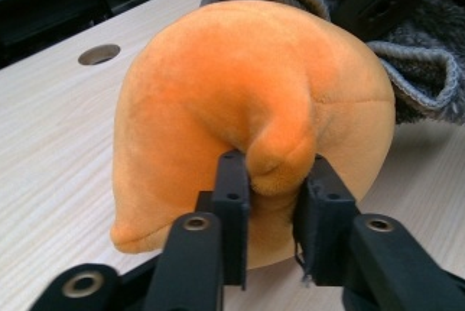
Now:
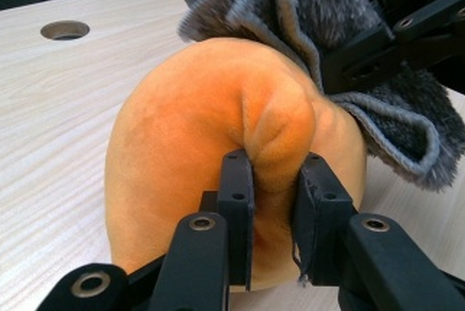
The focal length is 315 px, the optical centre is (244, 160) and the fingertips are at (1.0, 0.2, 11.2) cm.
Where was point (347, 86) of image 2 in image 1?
[366, 30]
